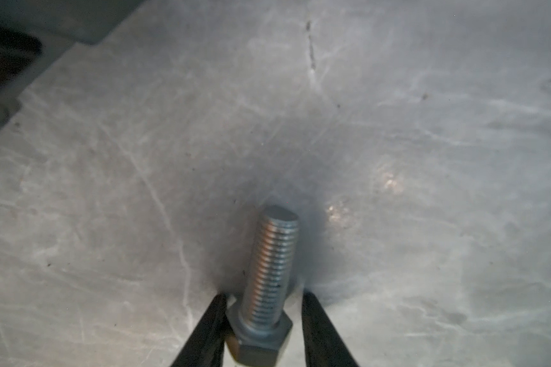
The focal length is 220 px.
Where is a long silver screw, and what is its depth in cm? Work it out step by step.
Location: (276, 236)
Edges: (250, 264), (289, 273)
Size in the image = √((289 − 250)² + (273 − 264)²) = 40 px
Real size ≈ 1.4 cm
Depth = focal length × real size / size in the image = 220 × 1.4 / 40 = 7.7 cm
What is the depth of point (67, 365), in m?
0.110
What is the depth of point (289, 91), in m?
0.071
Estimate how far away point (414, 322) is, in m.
0.098
